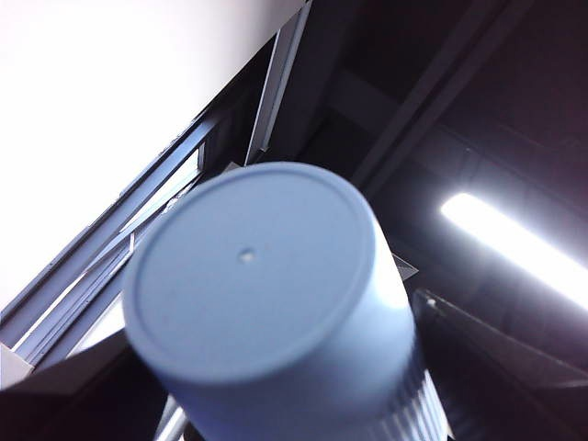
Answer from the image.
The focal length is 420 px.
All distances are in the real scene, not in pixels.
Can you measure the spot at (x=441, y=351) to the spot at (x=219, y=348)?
As the crow flies, the spot at (x=441, y=351) to the spot at (x=219, y=348) is 7 cm.
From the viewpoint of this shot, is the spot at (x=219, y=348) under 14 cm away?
yes
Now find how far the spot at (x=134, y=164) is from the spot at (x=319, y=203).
A string stretched from the spot at (x=319, y=203) to the spot at (x=134, y=164) would measure 144 cm.
